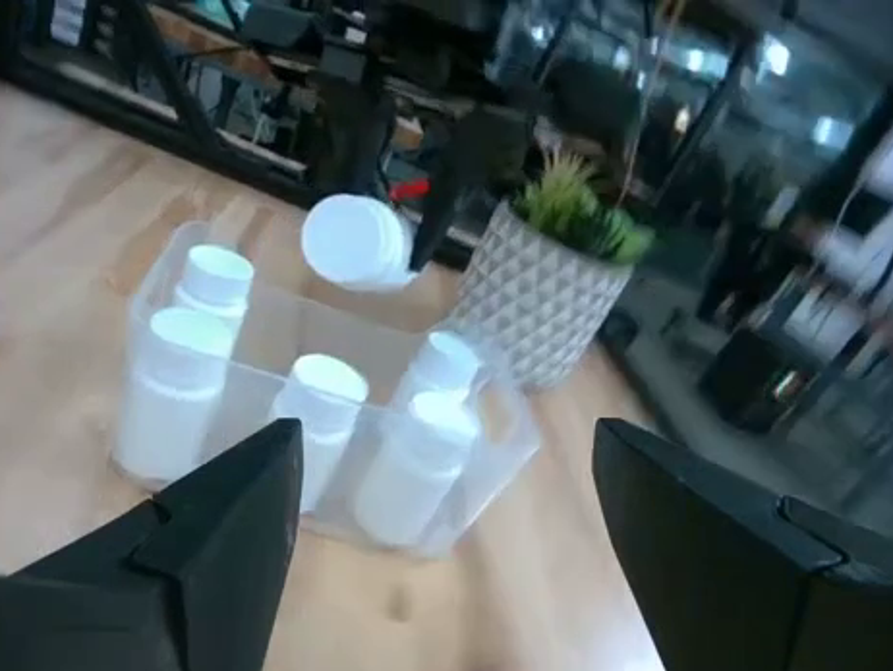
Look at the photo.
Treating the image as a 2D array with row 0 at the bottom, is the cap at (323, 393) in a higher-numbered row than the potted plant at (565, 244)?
No.
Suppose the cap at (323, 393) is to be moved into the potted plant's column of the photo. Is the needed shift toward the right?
Yes.
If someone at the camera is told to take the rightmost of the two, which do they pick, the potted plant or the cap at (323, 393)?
The potted plant.
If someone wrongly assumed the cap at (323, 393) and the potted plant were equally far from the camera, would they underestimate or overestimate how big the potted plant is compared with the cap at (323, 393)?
Underestimate.
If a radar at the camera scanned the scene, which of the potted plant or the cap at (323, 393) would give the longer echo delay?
The potted plant.
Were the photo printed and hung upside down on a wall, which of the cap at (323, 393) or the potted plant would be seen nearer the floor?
The potted plant.
